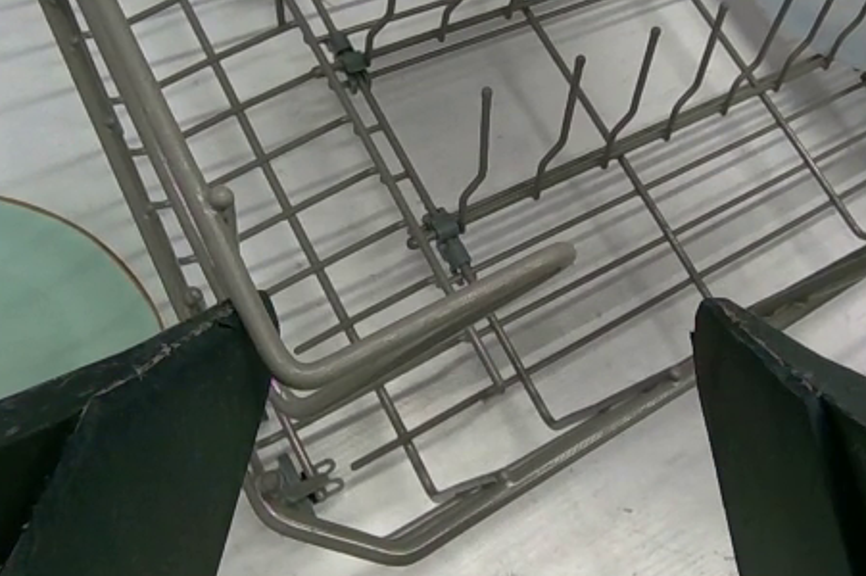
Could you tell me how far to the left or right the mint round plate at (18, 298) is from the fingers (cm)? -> Around 21.7 centimeters to the left.
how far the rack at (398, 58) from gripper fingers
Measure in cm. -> My estimate: 30.4 centimeters.
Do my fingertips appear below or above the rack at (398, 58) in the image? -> The fingertips appear below the rack at (398, 58) in the image.
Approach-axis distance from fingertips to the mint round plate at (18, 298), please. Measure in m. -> It's 0.105 meters.
